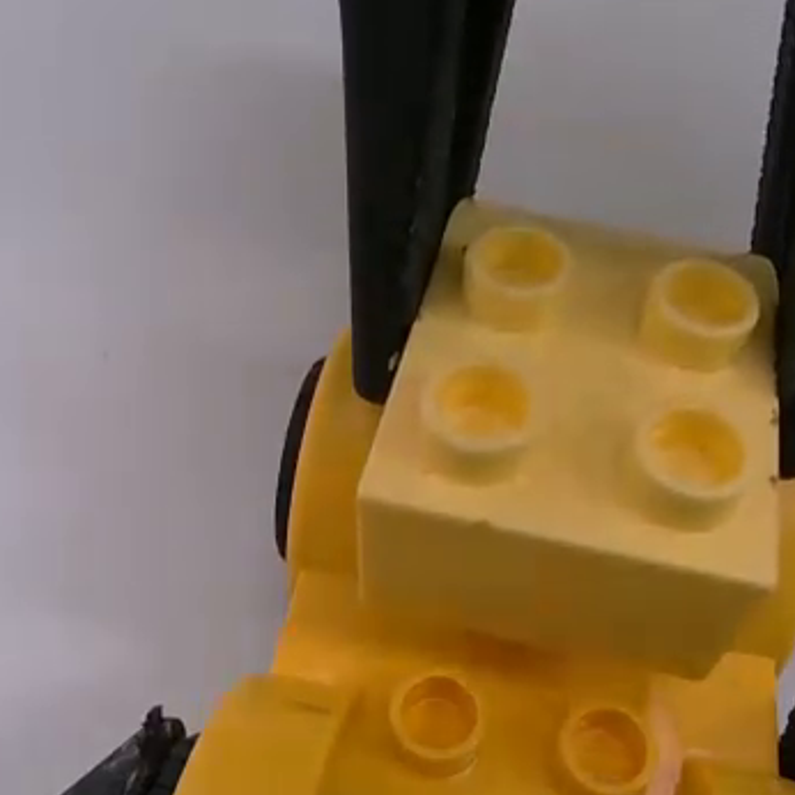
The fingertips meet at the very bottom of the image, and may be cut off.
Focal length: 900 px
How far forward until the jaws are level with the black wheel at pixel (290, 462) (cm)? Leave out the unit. 2.3
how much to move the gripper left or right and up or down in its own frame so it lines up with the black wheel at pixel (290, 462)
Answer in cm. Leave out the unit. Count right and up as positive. -1.8, 2.5
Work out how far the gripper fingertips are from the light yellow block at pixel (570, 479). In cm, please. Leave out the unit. 3.9
